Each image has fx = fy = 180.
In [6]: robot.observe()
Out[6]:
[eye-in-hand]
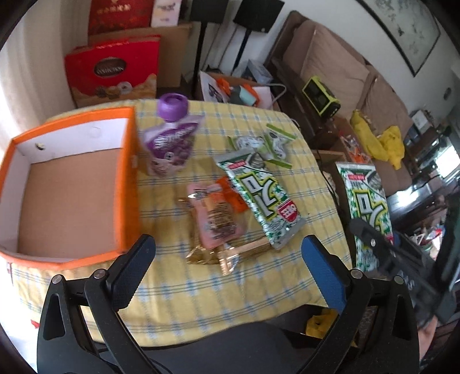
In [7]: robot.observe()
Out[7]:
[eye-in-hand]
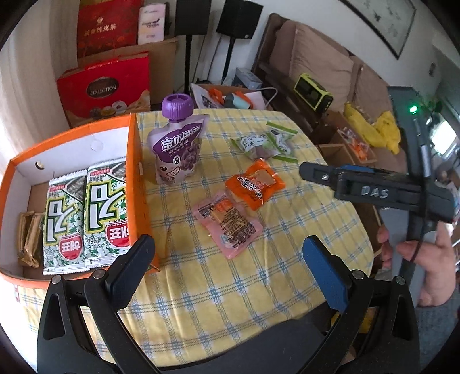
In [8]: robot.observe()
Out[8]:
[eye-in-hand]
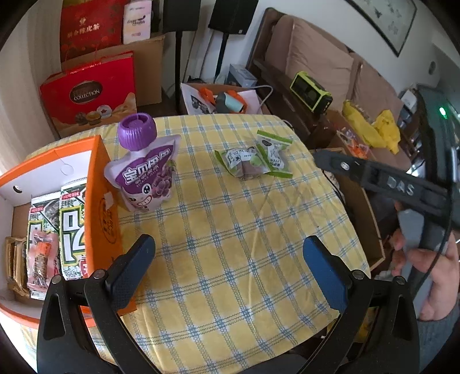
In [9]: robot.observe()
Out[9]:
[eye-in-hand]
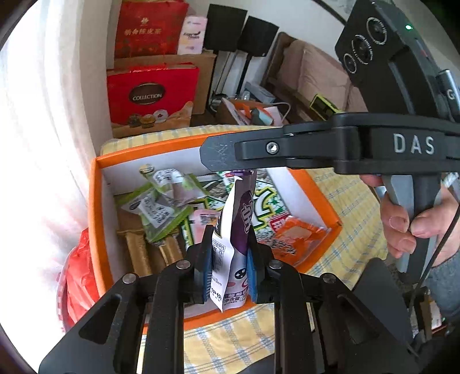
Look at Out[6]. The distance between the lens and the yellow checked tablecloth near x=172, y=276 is 17.8 centimetres.
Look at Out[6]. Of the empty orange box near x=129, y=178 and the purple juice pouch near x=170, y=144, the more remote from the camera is the purple juice pouch.
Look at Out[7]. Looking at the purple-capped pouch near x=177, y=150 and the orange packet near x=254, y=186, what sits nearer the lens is the purple-capped pouch.
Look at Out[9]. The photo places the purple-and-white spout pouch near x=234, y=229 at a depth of 8.7 centimetres.
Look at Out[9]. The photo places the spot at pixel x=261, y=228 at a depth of 22.1 centimetres.
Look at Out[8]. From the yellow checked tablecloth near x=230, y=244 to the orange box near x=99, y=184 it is 15.5 centimetres.
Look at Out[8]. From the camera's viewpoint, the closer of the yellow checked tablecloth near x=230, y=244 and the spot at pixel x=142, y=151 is the spot at pixel x=142, y=151.
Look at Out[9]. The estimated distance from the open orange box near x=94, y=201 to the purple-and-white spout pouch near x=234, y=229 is 13.3 centimetres.
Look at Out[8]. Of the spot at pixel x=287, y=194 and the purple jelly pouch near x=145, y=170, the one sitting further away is the spot at pixel x=287, y=194.
